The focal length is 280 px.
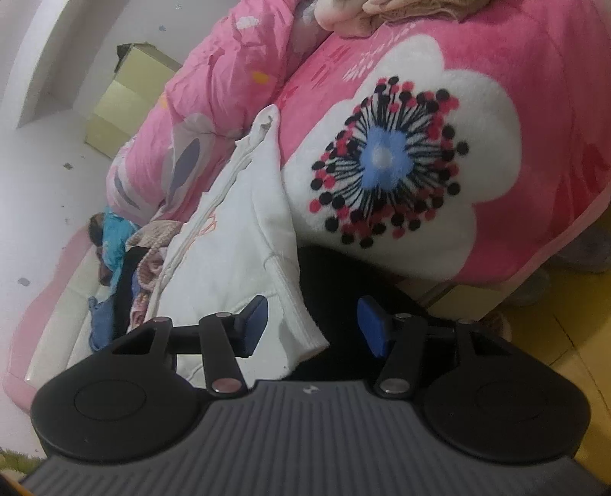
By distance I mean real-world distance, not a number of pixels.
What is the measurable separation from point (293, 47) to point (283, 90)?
17.0cm

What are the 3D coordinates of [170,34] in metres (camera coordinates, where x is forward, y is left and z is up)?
(2.004, 1.365, 1.965)

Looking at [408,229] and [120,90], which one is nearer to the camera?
[408,229]

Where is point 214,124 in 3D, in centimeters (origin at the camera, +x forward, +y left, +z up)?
(70.6, 26.1, 30.2)

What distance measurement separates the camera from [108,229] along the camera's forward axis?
3.700 ft

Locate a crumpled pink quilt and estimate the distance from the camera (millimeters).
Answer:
[214, 99], 658 millimeters

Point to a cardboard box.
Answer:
[126,95]

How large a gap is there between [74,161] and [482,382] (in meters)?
2.902

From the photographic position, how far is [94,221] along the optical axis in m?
1.453

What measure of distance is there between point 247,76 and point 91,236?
5.048 feet

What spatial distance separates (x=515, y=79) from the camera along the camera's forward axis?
0.468 feet

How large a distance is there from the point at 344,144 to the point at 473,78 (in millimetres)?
113

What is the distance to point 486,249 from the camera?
0.606 ft

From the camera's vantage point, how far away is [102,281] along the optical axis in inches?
52.22

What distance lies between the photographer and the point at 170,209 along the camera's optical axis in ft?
2.538

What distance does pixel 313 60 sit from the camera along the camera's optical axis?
0.634 meters

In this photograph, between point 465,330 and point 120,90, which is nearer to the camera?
point 465,330

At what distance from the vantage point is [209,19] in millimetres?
1988

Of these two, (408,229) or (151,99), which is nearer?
(408,229)
